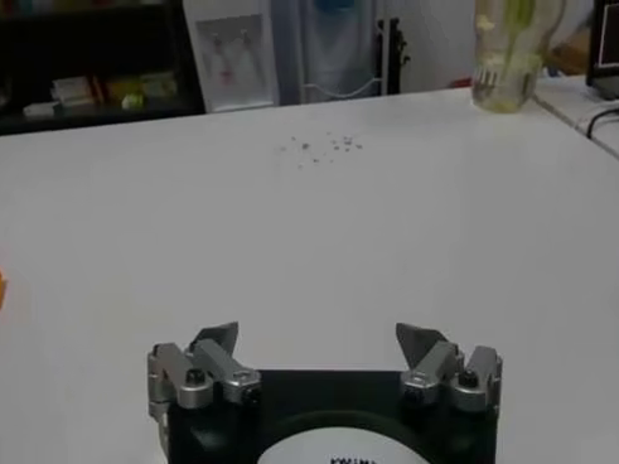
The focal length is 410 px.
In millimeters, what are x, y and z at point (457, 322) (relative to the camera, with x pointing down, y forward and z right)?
(64, 294, 104)

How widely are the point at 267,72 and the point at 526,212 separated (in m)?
1.39

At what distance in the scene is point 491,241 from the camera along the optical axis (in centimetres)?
36.0

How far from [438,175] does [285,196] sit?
168 mm

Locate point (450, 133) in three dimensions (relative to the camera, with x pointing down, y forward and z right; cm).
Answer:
(-12.7, 53.4, 18.1)

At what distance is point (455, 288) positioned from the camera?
31.9cm

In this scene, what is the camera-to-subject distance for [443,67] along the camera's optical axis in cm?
199.0

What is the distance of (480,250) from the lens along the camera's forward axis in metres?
0.35

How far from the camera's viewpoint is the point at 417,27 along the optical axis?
6.148ft

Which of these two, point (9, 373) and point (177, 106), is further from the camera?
point (177, 106)

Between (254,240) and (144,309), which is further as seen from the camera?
(254,240)

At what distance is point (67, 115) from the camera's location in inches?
67.21

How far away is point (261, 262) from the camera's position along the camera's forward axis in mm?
360

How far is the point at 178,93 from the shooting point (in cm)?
181.4

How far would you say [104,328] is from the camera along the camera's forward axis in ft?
1.02

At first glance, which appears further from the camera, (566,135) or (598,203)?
(566,135)

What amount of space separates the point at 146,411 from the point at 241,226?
19.4 cm

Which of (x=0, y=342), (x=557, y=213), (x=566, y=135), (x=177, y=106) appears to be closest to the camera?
(x=0, y=342)

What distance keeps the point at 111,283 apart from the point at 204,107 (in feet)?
5.12

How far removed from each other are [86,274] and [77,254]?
0.04 metres

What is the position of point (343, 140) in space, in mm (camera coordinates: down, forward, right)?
(-119, 542, 44)

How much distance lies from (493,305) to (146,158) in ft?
1.48

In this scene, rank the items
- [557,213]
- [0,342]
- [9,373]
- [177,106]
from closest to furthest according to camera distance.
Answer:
1. [9,373]
2. [0,342]
3. [557,213]
4. [177,106]
